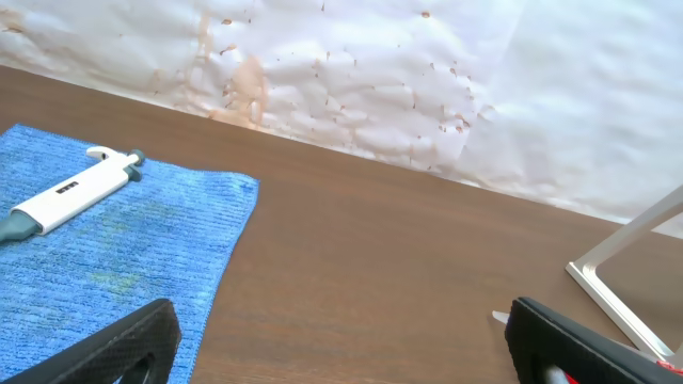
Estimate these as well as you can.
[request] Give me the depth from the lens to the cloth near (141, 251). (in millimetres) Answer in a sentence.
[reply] The camera's distance to the cloth comes out to 308 mm.
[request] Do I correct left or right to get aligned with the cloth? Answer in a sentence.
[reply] The side of the gripper that the cloth is on is the left.
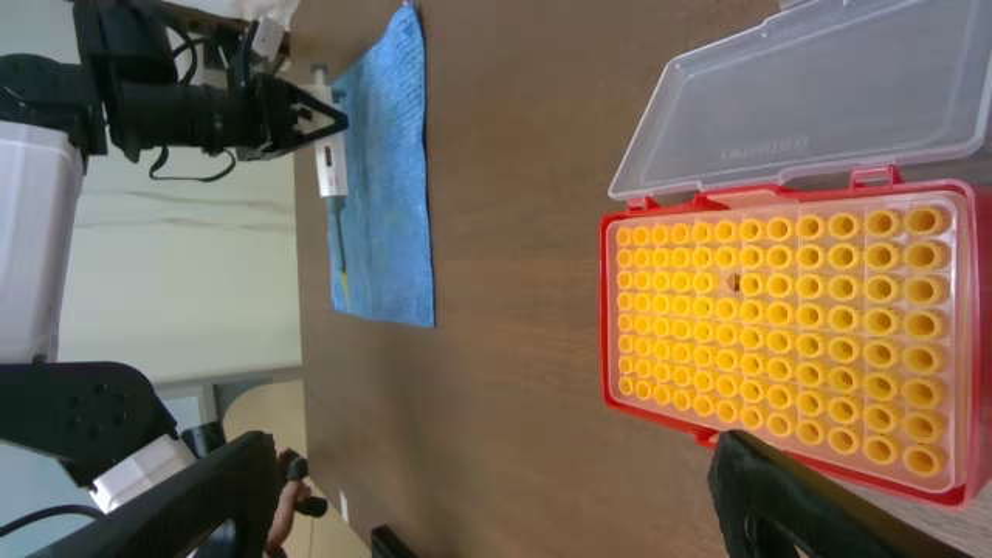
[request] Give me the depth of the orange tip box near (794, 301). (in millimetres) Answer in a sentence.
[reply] The camera's distance to the orange tip box comes out to 158 mm.
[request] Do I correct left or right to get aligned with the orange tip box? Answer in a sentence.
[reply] The side of the gripper that the orange tip box is on is the right.
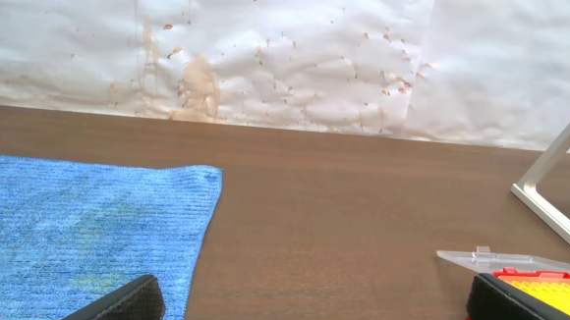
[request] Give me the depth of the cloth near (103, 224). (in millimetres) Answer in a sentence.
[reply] The camera's distance to the cloth comes out to 333 mm.
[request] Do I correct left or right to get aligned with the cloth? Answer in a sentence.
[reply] The side of the gripper that the cloth is on is the left.
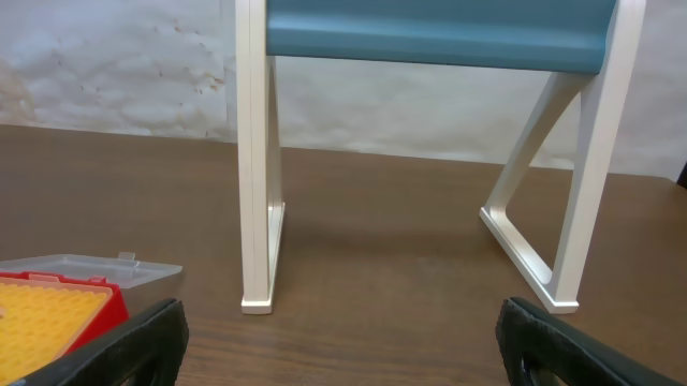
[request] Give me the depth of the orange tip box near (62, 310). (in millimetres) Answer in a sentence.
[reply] The camera's distance to the orange tip box comes out to 227 mm.
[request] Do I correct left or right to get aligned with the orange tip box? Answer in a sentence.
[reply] The side of the gripper that the orange tip box is on is the left.
